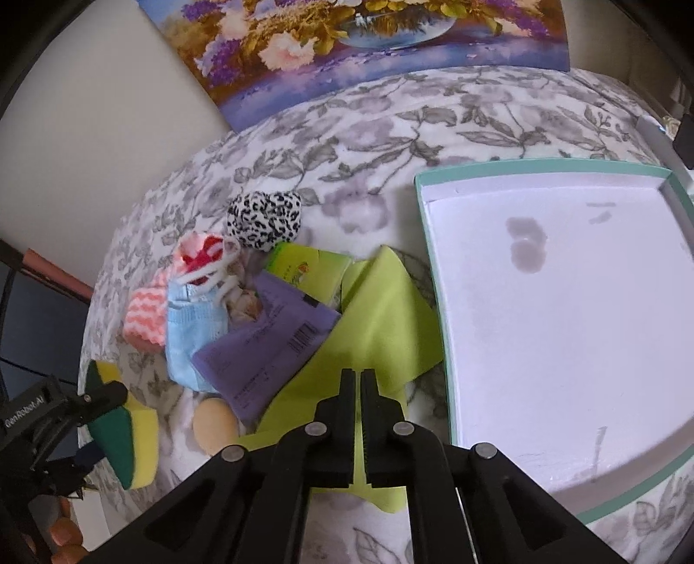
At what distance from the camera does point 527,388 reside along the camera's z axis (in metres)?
0.121

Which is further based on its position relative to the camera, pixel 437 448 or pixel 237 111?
pixel 237 111

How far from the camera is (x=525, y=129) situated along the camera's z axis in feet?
0.573

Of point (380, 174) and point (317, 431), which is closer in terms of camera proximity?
point (317, 431)

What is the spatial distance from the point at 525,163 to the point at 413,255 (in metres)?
0.109

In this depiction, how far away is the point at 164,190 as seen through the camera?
40.6cm

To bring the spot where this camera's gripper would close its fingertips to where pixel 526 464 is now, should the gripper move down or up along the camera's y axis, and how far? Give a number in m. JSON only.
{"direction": "down", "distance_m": 0.053}

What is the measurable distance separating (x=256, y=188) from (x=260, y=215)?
0.267 feet

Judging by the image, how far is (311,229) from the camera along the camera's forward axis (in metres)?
0.213

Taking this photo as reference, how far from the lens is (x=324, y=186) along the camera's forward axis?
22.6 cm

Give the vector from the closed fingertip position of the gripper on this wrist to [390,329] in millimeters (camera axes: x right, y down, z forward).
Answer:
(21, -23, 21)

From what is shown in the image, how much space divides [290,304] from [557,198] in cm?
20.8

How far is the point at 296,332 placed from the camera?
0.501 ft

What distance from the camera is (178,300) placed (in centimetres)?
16.7

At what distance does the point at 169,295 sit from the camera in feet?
0.566

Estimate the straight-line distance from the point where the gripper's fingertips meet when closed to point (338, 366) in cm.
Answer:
1.8

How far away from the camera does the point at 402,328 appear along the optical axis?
0.152 m

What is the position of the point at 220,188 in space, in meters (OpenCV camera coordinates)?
(-0.175, -0.157, 0.301)

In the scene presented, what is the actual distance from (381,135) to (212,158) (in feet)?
1.009

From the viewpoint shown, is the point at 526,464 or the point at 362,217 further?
the point at 362,217

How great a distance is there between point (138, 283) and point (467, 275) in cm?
43.4

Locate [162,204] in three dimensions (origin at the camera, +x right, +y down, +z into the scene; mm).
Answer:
(-352, -188, 378)

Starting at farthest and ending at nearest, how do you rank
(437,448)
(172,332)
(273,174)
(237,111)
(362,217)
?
(237,111), (273,174), (362,217), (172,332), (437,448)

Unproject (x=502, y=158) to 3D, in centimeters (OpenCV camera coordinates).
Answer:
(12.7, -12.5, 17.4)

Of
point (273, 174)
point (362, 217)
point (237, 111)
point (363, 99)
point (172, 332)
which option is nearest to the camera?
point (172, 332)

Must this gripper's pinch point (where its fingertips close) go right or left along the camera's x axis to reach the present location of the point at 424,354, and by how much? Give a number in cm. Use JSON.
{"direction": "right", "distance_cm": 4.1}

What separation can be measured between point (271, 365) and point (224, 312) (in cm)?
5.6
